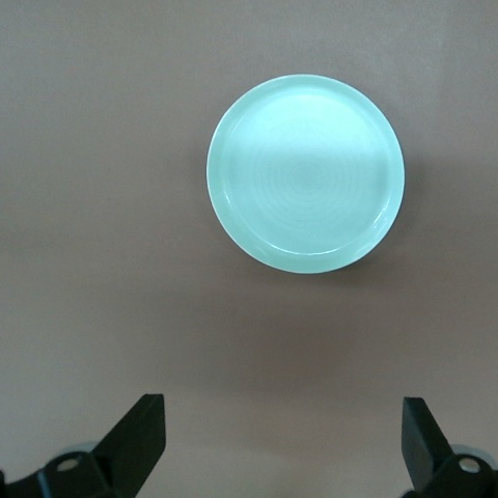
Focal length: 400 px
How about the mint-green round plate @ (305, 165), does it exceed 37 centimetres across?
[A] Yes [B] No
B
